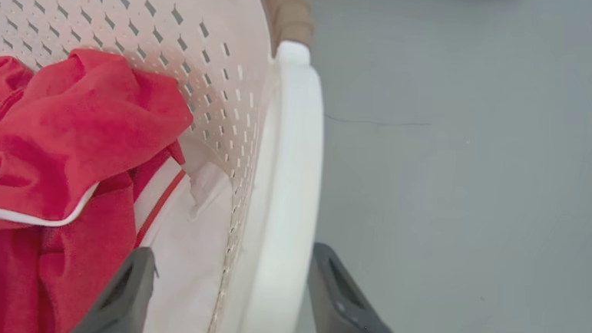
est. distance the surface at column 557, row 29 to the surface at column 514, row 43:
29 millimeters
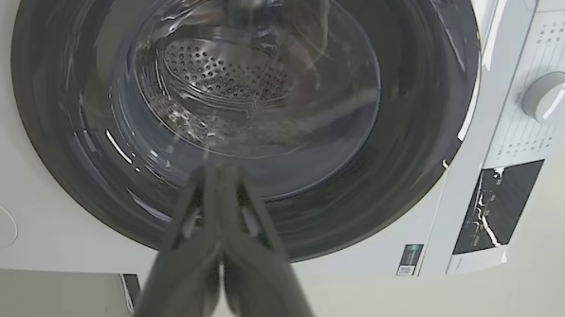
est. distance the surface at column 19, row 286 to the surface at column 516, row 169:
843 millimeters
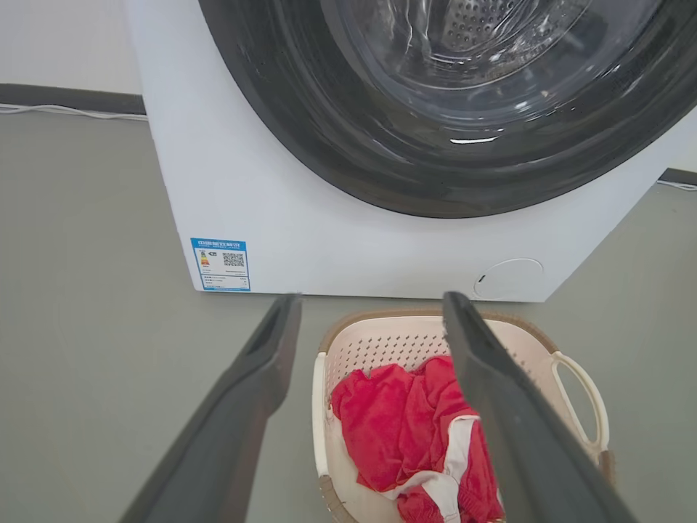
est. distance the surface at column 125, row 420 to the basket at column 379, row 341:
324 millimeters
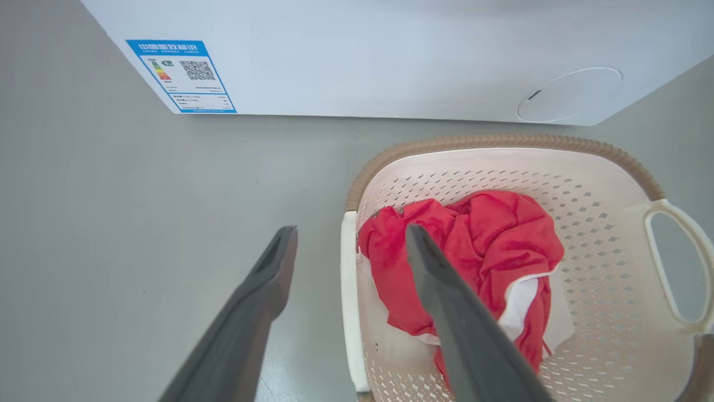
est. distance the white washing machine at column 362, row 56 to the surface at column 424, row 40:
58 millimeters
